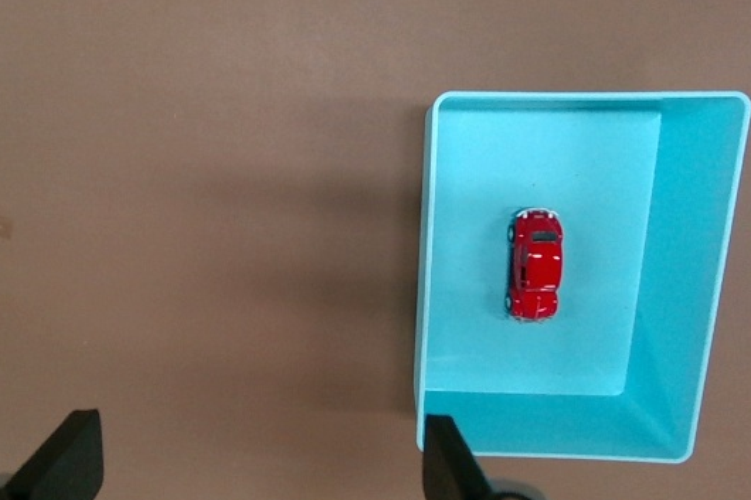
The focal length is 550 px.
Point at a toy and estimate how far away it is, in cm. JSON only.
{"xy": [537, 264], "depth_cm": 51.2}
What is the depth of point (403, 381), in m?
0.588
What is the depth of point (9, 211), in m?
0.578
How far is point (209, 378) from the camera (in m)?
0.603
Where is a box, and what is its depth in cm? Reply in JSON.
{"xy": [683, 312], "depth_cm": 48.7}
